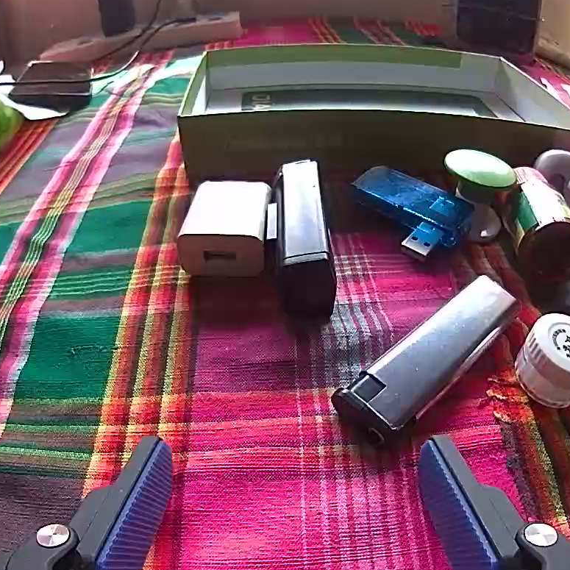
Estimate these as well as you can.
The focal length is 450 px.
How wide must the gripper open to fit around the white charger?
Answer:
Approximately 3.1 centimetres
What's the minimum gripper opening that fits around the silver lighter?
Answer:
Approximately 2.1 centimetres
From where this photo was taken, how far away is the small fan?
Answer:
Approximately 36.7 centimetres
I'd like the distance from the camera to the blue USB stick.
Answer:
Approximately 18.4 centimetres
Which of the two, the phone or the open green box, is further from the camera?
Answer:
The phone
